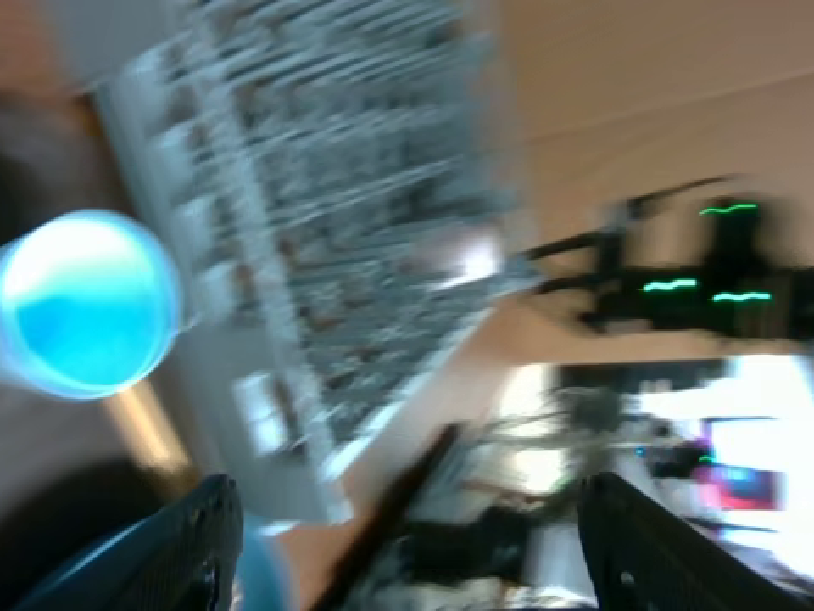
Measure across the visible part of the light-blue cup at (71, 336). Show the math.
True size: about 7.1 cm
Edge pixels: (18, 237), (103, 396)
Size in pixels = sqrt((103 - 18)^2 + (396 - 237)^2) = 180 px
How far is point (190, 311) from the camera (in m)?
0.34
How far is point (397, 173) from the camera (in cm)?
61.1
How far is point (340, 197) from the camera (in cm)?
51.9
